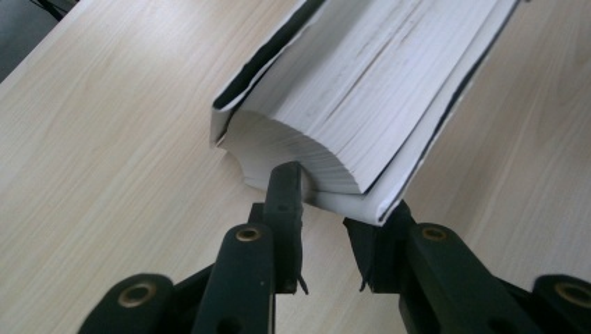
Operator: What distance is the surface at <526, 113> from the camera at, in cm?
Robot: 24.5 cm.
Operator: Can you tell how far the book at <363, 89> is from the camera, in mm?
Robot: 80 mm.
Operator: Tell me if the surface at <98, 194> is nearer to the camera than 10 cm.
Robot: Nope.
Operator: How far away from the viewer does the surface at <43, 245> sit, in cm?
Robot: 27.4 cm.
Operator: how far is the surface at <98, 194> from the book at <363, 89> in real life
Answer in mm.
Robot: 292 mm.
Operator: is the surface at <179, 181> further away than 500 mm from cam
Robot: Nope.
